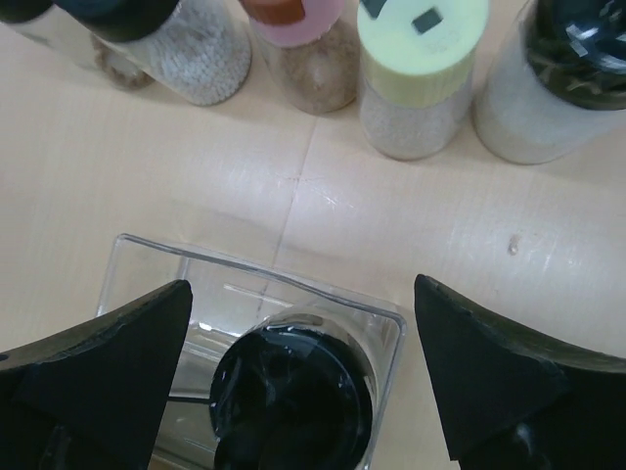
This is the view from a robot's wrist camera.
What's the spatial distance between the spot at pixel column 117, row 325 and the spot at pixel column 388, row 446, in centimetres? 19.9 cm.
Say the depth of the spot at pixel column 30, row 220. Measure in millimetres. 299 mm.
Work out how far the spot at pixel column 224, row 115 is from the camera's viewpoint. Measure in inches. 10.5 in.
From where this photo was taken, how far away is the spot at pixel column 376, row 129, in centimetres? 21.8 cm.
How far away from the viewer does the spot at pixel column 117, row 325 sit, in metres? 0.097 m.
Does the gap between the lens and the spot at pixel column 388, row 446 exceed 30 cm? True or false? False.
